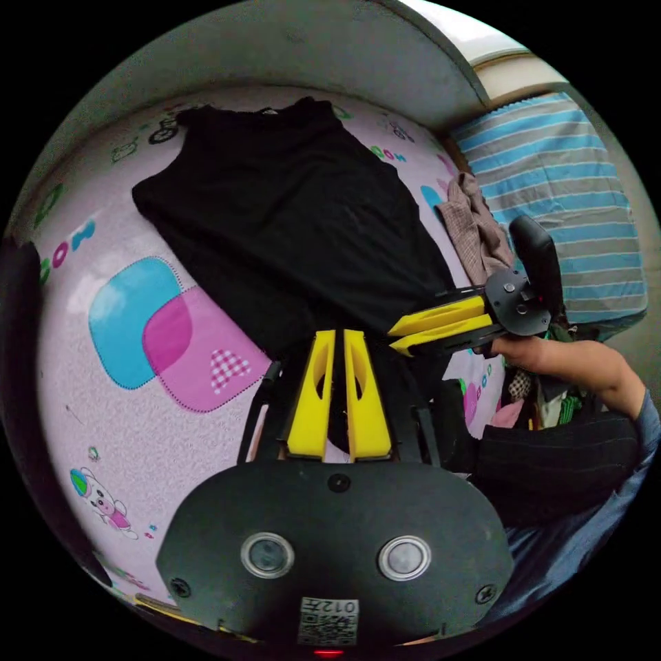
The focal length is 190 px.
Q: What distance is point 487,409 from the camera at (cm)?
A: 49.2 centimeters
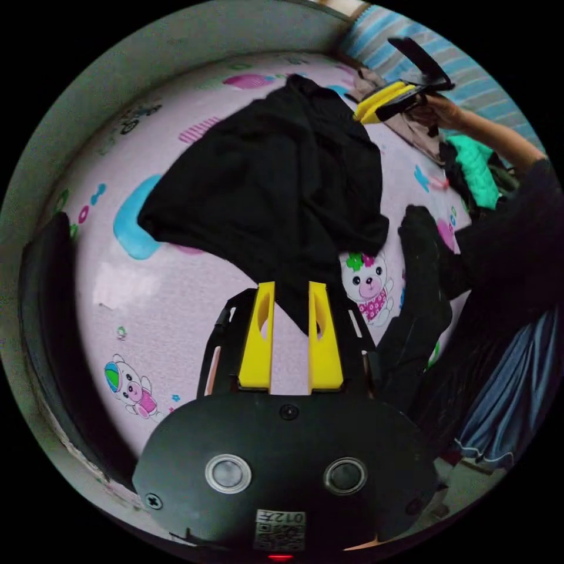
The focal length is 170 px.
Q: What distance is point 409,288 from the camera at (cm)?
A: 24.4 centimeters
